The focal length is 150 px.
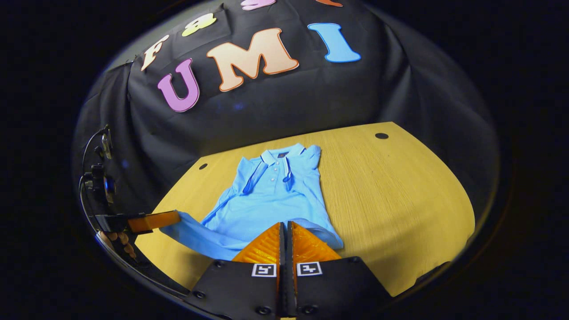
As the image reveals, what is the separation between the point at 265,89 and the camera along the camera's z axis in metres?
0.514

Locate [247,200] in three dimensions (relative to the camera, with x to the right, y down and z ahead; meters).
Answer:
(-0.094, 0.104, 0.338)

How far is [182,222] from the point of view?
0.179m

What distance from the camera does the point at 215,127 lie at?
604mm

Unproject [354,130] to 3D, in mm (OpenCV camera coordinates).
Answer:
(293, -156, 533)

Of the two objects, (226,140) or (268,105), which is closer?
(268,105)

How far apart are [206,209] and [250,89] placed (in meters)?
0.536

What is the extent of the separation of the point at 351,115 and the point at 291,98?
11.12 inches

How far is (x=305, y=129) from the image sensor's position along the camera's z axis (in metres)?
0.623

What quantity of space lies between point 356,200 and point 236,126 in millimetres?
594

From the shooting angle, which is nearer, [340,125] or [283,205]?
[283,205]

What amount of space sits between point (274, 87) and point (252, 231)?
0.574m

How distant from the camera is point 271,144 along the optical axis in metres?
0.630

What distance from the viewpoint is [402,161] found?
0.990 feet

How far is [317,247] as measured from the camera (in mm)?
91

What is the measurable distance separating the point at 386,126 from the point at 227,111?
0.721 metres

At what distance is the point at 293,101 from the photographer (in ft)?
1.787

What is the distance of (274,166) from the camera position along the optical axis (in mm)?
475

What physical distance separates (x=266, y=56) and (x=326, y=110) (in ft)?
1.228

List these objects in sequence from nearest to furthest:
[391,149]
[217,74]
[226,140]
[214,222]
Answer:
1. [214,222]
2. [391,149]
3. [217,74]
4. [226,140]

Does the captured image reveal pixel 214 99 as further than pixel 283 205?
Yes

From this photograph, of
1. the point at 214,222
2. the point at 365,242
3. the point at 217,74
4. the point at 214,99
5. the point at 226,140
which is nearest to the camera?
the point at 365,242

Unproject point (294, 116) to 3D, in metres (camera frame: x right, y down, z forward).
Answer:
(0.041, -0.231, 0.587)
